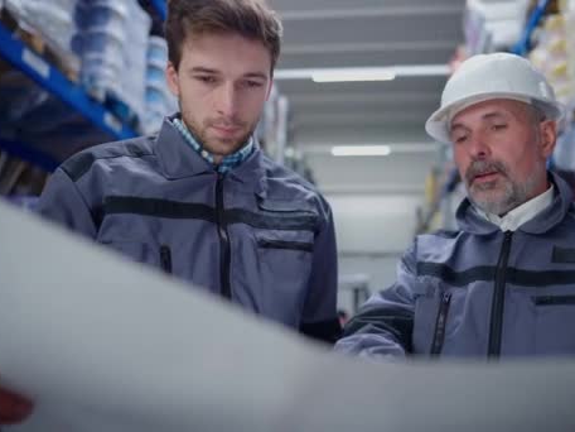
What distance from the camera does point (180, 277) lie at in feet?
4.37

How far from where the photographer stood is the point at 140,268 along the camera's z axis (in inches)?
19.7

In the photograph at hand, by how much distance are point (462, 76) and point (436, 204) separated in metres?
6.03

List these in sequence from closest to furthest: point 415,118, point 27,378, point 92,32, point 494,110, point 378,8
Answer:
point 27,378, point 494,110, point 92,32, point 378,8, point 415,118

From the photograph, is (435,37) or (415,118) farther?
(415,118)

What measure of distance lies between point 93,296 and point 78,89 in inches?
91.9

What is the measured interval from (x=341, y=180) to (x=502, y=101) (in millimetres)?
8899

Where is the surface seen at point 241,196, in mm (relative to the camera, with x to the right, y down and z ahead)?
(-111, -47, 1455)

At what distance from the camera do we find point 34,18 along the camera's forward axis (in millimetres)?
2327

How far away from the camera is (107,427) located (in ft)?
1.91

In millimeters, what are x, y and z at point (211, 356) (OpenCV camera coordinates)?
(-63, 116, 497)

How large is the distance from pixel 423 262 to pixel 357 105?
7538 millimetres

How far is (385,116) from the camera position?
9.23 meters

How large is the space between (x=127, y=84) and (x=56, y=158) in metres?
0.79

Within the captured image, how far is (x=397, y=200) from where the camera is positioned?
10.5 m

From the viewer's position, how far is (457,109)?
1703 mm

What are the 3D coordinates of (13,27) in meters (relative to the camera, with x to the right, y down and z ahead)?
(-0.93, -0.64, 2.08)

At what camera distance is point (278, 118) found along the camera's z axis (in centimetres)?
647

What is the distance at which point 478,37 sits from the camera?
15.3ft

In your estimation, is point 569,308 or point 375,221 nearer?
point 569,308

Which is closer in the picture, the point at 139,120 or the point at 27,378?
the point at 27,378

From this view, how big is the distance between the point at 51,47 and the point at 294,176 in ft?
4.23

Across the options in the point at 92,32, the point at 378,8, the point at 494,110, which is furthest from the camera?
the point at 378,8
